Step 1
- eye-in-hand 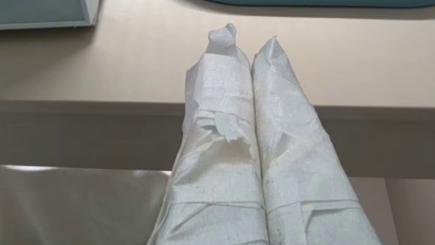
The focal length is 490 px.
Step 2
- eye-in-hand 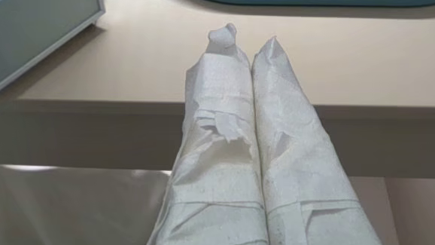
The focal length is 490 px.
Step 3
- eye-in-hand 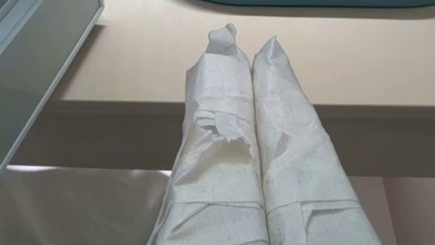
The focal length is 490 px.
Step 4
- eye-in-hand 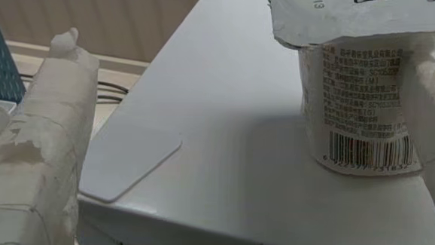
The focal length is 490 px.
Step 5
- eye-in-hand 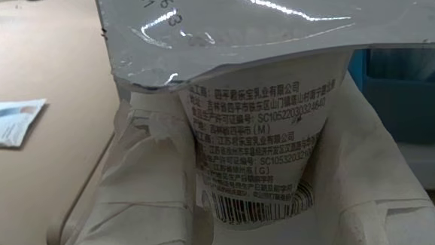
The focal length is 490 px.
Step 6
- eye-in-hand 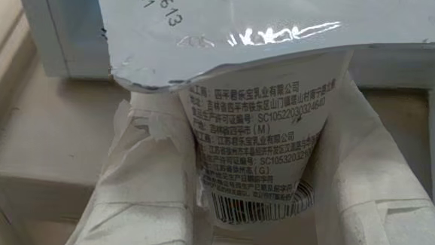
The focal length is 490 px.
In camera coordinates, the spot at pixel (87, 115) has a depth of 43.5cm.
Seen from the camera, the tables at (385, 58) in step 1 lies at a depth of 41.4cm.
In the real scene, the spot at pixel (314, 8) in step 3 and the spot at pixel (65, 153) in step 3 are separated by 27.1cm, point to point.
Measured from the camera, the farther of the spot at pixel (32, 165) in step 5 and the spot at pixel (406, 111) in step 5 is the spot at pixel (32, 165) in step 5.
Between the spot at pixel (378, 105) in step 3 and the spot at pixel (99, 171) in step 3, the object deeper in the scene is the spot at pixel (99, 171) in step 3.
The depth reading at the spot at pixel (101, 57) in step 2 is 42.1cm.
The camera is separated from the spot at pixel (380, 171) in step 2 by 44.9cm.
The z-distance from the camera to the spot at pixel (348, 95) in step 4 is 13.1cm.
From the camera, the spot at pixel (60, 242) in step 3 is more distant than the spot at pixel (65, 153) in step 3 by 30.4cm.
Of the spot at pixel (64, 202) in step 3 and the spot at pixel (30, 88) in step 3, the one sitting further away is the spot at pixel (64, 202) in step 3.
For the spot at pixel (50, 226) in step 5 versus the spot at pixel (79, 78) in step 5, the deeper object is the spot at pixel (79, 78) in step 5.
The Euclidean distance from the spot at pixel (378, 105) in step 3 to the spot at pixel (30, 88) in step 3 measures 26.2cm.
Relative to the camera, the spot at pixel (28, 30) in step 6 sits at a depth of 47.0cm.
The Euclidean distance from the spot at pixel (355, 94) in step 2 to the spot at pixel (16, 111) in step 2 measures 27.8cm.
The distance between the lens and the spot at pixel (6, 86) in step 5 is 73.5cm.
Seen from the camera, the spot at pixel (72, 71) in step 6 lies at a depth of 44.0cm.
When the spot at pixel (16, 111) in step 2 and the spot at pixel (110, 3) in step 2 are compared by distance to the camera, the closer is the spot at pixel (16, 111) in step 2.
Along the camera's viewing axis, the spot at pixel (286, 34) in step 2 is 43.7cm out.
